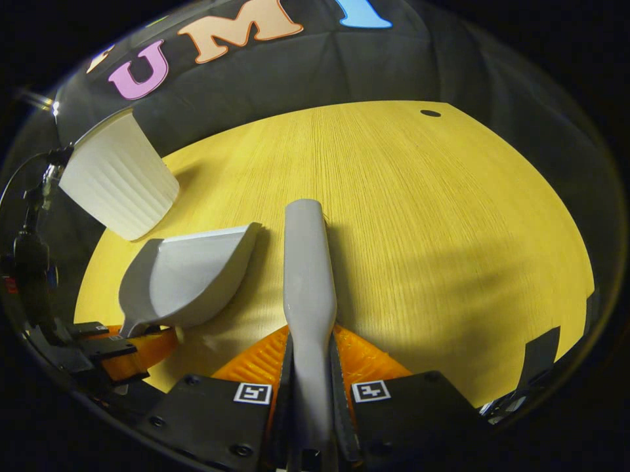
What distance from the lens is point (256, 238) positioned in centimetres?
21.7

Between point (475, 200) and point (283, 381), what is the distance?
26.2cm

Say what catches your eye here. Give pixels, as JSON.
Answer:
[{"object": "broom", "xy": [308, 275]}]

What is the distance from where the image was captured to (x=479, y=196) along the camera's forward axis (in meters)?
0.197

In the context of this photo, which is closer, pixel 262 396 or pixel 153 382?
pixel 262 396

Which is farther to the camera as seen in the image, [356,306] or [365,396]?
[356,306]

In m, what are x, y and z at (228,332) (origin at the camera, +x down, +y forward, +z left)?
(0.092, 0.157, 0.074)

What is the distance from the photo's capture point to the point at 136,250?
0.867 feet

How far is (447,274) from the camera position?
0.153 m

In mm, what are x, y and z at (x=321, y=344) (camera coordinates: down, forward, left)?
(64, 100, -4)

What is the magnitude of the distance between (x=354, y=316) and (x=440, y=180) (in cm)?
20.2

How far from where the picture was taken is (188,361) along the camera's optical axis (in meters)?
0.142

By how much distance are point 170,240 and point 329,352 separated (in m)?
0.257

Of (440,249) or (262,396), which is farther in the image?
(440,249)

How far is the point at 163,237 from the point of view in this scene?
25.9 centimetres

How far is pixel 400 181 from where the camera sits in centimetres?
23.0

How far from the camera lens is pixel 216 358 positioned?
0.142m

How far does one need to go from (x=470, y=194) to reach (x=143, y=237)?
18.81 inches
